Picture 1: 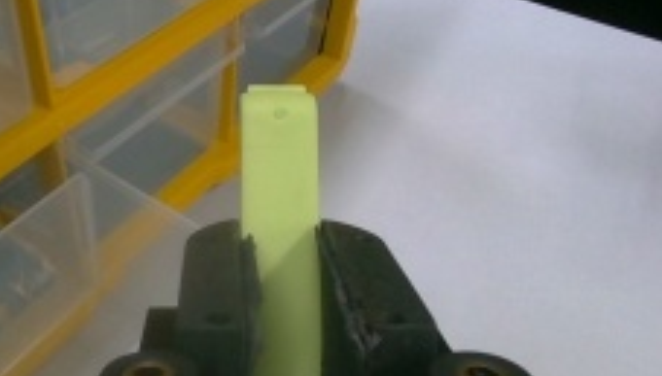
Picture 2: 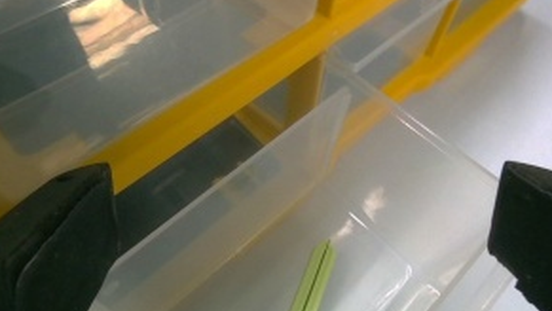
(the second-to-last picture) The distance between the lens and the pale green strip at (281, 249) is 89mm.
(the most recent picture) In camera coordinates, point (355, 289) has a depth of 209mm.
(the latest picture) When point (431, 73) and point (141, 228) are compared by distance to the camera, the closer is point (141, 228).
